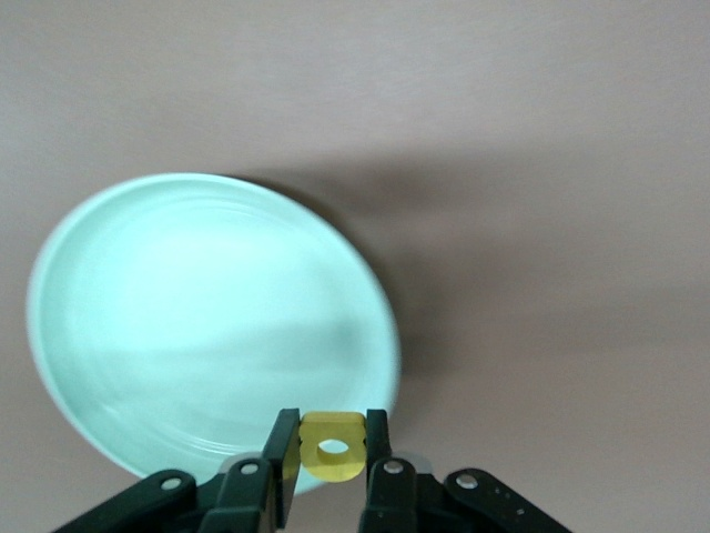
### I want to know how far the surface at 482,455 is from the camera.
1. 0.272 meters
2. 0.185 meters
1

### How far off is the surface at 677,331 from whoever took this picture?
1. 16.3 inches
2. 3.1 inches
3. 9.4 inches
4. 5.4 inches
3

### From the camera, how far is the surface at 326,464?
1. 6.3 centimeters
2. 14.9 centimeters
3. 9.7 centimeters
2

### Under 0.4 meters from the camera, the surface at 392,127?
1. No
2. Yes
2

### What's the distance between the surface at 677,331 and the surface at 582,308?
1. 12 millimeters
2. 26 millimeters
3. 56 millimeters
3

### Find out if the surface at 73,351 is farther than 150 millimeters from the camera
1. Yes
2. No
1

